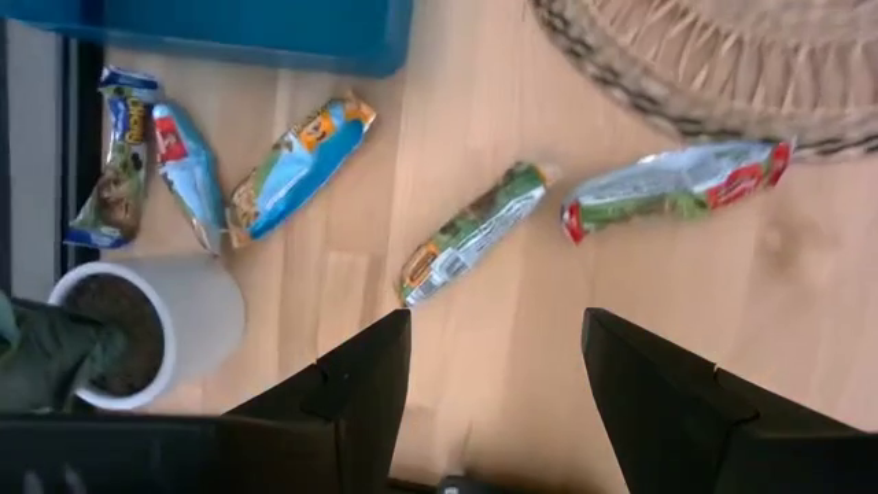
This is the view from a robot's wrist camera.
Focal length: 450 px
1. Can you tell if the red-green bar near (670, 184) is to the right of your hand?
Yes
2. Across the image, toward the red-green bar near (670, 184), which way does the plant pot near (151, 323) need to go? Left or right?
Right
